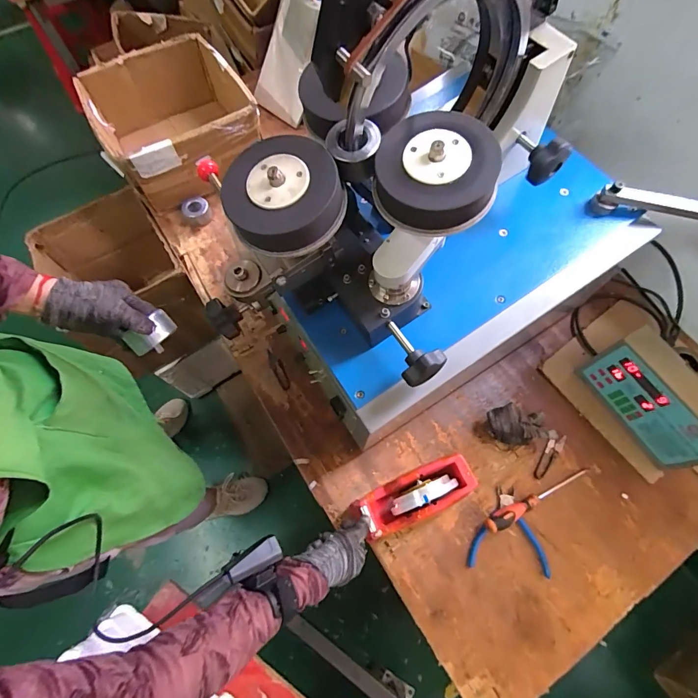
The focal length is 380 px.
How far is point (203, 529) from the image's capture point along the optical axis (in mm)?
1227

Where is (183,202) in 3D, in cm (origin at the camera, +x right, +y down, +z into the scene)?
(-38.6, -34.2, 88.4)

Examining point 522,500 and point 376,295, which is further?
point 522,500

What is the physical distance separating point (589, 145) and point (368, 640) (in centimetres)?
137.3

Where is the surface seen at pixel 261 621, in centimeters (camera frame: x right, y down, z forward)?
(-9.4, 29.3, 40.8)

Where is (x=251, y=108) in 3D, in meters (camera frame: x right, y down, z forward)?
(-0.214, -0.529, 0.831)

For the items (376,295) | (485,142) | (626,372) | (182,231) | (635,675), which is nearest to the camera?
(485,142)

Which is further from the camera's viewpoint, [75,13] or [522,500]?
[75,13]

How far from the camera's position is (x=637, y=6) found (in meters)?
0.612

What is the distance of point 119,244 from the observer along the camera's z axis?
3.377 feet

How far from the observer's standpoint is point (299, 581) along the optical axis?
1.503 ft

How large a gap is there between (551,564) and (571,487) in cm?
13.6

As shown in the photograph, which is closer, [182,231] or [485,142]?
[485,142]

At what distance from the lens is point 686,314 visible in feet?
2.465

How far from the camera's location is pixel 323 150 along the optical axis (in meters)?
0.419

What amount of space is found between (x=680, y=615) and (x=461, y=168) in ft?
4.917

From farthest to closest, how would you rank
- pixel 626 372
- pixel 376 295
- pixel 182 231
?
pixel 182 231, pixel 626 372, pixel 376 295

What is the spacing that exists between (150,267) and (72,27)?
4.476 feet

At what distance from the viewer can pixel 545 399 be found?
74.4 centimetres

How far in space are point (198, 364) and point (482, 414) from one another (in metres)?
1.040

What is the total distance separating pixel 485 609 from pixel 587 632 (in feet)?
0.524

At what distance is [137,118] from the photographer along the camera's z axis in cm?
97.4

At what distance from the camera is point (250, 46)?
1.081 metres
